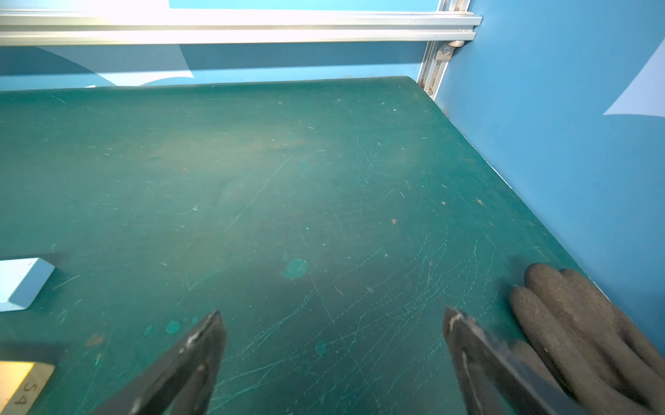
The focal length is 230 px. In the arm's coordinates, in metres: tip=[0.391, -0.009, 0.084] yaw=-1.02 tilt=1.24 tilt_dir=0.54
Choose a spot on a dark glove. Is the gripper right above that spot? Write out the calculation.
Dark glove: pixel (583, 323)
Spot straight below the gripper: (331, 376)
Error right in the picture ≈ 0.169 m
Error up in the picture ≈ 0.028 m
Picture right, in the arm's axes = (cos(yaw), sin(yaw)) = (cos(-1.02), sin(-1.02)) = (0.523, -0.852)
Picture up, in the arm's axes = (-sin(yaw), cos(yaw)) = (0.852, 0.523)
Move = error right × picture right + error up × picture up = 0.169 × (0.523, -0.852) + 0.028 × (0.852, 0.523) = (0.112, -0.129) m
Target = tip + move = (0.391, -0.009) + (0.112, -0.129) = (0.503, -0.138) m
Length of the move = √(0.112² + (-0.129)²) = 0.171 m
Lined up (within 0.02 m)? 0.171 ≥ 0.02, so no
